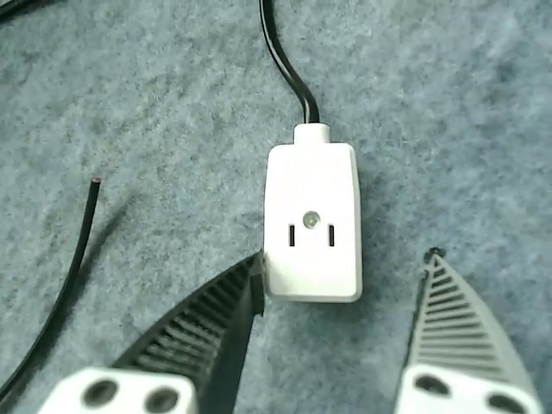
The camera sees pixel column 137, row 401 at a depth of 7 cm.
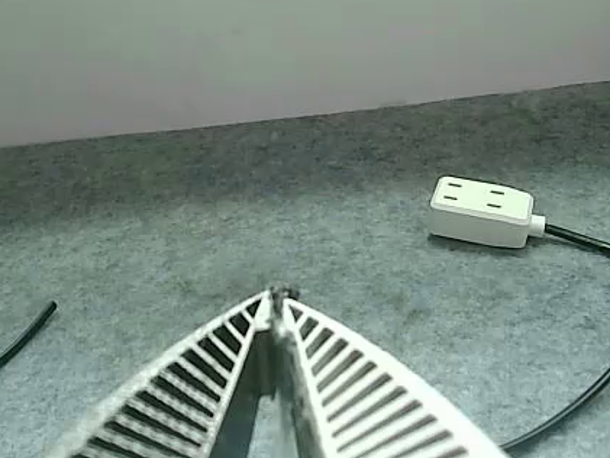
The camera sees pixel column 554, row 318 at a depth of 29 cm.
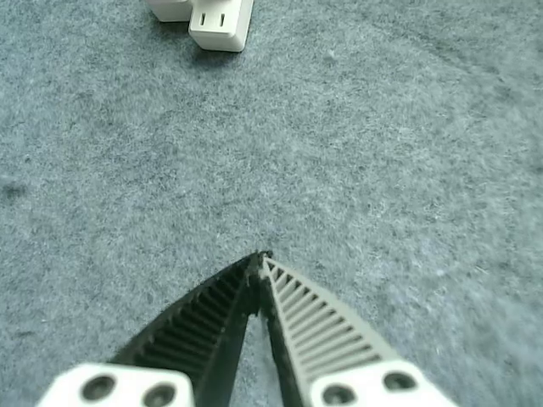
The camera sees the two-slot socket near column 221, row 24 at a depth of 22 cm.
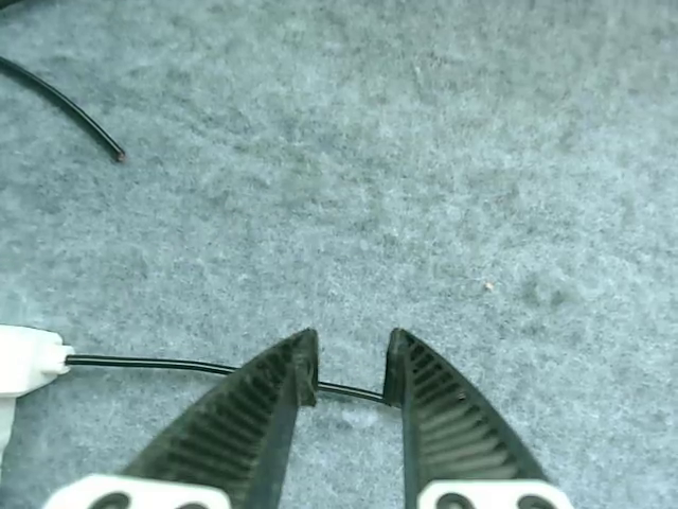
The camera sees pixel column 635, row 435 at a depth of 19 cm.
